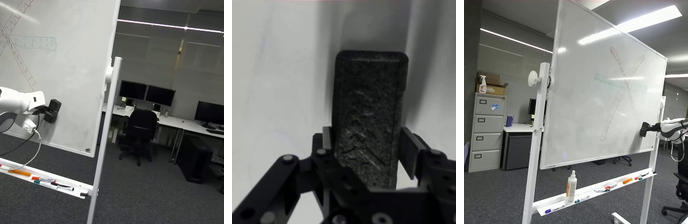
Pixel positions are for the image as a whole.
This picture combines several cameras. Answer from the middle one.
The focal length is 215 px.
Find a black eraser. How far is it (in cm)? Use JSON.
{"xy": [369, 94], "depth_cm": 15.2}
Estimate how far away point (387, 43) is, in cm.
16.8
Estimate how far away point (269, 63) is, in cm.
18.5
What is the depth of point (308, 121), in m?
0.19
